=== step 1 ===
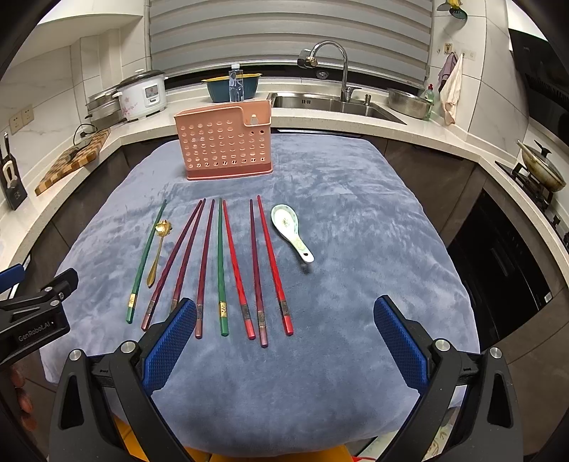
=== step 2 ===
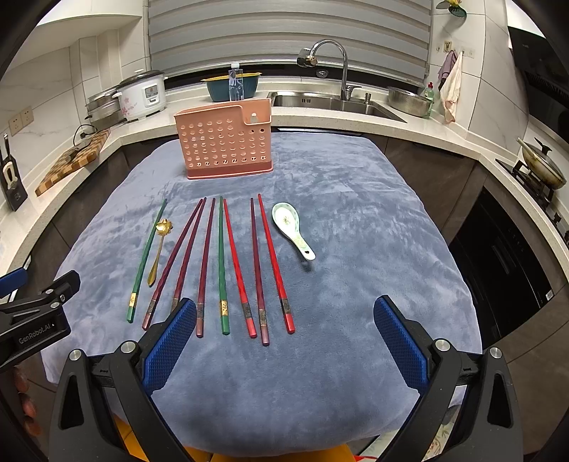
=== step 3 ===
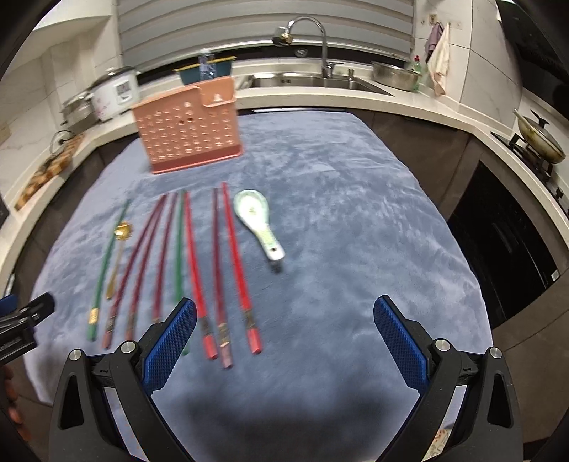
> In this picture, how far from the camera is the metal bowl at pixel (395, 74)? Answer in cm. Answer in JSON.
{"answer_cm": 72.0}
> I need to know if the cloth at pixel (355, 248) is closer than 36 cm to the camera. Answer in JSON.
{"answer": true}
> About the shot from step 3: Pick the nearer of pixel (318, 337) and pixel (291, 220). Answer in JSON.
{"answer": "pixel (318, 337)"}
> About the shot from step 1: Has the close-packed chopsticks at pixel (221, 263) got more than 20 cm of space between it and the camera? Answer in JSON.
{"answer": true}
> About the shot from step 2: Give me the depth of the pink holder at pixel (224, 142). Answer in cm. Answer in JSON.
{"answer_cm": 37.7}
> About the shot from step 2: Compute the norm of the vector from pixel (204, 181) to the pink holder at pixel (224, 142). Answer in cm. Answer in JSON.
{"answer_cm": 9.0}
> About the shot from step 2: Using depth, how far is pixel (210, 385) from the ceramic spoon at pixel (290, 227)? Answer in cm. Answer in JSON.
{"answer_cm": 22.5}
